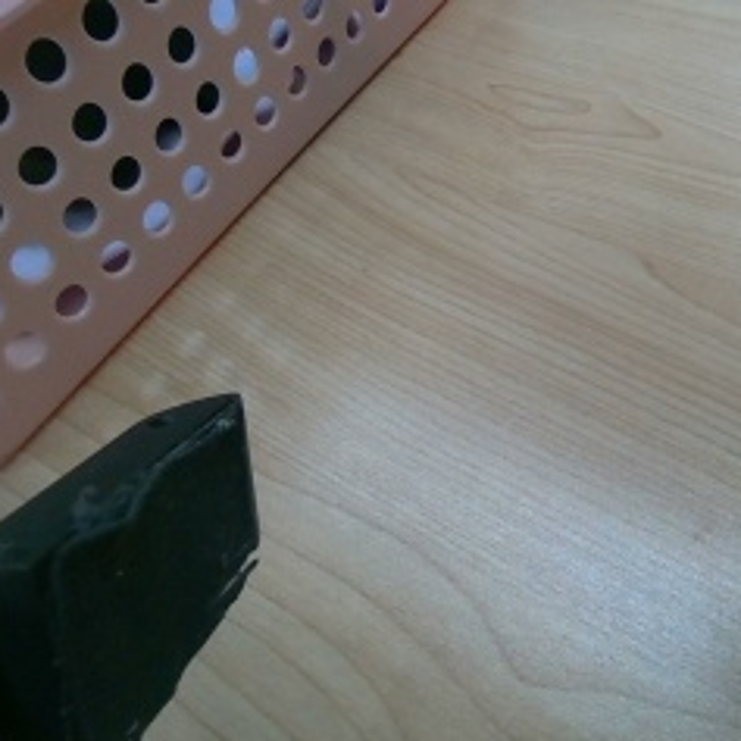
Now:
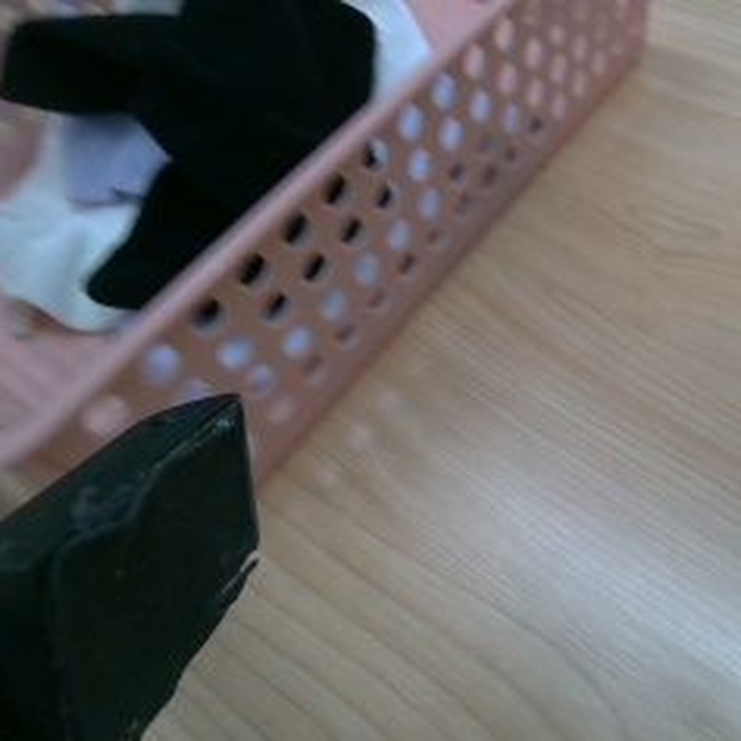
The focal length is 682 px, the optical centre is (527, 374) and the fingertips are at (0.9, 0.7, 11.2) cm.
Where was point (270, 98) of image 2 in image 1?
out of view
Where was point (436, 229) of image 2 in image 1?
[272, 124]
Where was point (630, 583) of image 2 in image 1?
[501, 471]
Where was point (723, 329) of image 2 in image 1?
[595, 199]
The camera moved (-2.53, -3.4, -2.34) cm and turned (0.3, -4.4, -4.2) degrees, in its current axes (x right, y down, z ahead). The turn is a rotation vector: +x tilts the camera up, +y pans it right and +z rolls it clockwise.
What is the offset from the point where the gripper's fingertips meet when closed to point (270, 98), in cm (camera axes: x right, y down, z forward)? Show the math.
Match in image 1: out of view, so can't triangulate
Depth ~ 22.9 cm
Right of the camera = (x - centre x) * depth / focal length = (270 - 527) * 22.9 / 682 = -8.6 cm
Down from the camera = (y - centre y) * depth / focal length = (98 - 374) * 22.9 / 682 = -9.3 cm
From the fingertips = (right, down, depth) - fingertips = (-8.6, -9.3, 22.9) - (0.9, 0.7, 11.2) = (-9.5, -10.0, 11.7) cm
Between the fingers? no
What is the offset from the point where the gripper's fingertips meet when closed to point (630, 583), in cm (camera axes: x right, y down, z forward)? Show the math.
Match in image 1: (501, 471)
Lens distortion: small
Without the rotation = (501, 471) rotated by (-0.3, 4.4, 4.2) degrees = (546, 474)
Parallax in y = 474 - 583 = -109 px
Pixels from centre = 474 - 374 = 100 px
Depth = (focal length * move down - pixels from centre * move ahead) / parallax = (682 * (-3.4) - 100 * (-2.34)) / (-109) = (-2318.8 - (-234)) / (-109) = -2084.8 / (-109) = 19.1 cm
Right of the camera = (x - centre x) * depth / focal length = (630 - 527) * 19.1 / 682 = 2.9 cm
Down from the camera = (y - centre y) * depth / focal length = (583 - 374) * 19.1 / 682 = 5.9 cm
From the fingertips = (right, down, depth) - fingertips = (2.9, 5.9, 19.1) - (0.9, 0.7, 11.2) = (2.0, 5.2, 7.9) cm
Between the fingers? no
